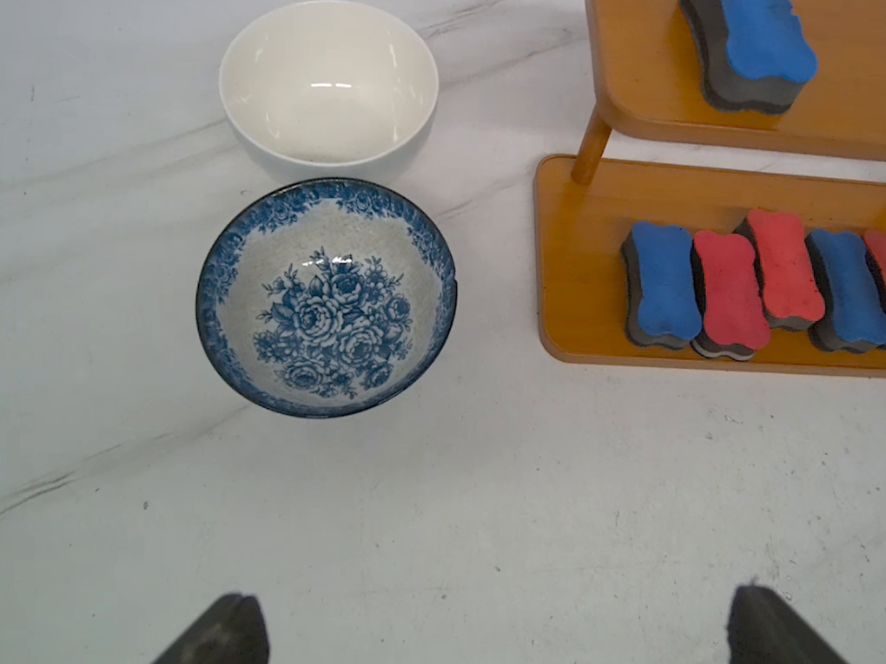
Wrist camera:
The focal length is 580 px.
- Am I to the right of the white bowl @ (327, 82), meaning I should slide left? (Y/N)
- Y.
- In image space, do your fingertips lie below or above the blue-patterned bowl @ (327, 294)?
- Below.
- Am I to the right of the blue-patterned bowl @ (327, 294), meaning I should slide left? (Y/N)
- Y.
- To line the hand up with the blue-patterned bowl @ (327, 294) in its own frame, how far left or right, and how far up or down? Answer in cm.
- Left: 8.3 cm; down: 6.3 cm.
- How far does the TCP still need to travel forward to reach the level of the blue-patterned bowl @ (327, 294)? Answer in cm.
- Approximately 22.1 cm.
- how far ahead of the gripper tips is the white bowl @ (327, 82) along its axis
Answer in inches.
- Approximately 12.6 in.
